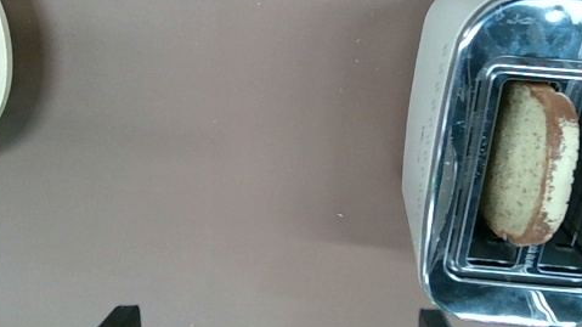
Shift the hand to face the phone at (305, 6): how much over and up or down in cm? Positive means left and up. Can't see any phone.
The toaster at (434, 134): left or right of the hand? right
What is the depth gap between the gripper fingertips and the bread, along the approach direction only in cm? 13.2
